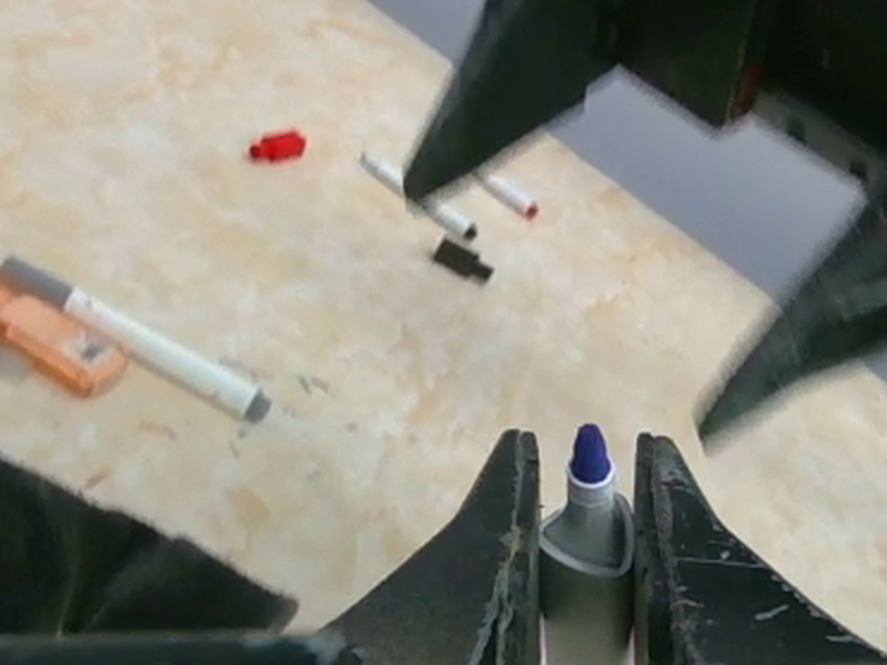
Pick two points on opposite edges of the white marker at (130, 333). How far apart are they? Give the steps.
Actual span ≈ 12.3 cm
Edge pixels: (5, 262), (266, 411)
Apparent span = √((266 − 5)² + (411 − 262)²) = 301 px
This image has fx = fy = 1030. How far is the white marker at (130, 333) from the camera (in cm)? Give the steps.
Distance = focal length × actual span / apparent span = 1030 × 12.3 / 301 = 42.1 cm
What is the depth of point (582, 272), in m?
0.64
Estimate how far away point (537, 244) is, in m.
0.64
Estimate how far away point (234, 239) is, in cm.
51.3
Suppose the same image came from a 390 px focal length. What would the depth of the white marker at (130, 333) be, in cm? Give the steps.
Distance = focal length × actual span / apparent span = 390 × 12.3 / 301 = 15.9 cm
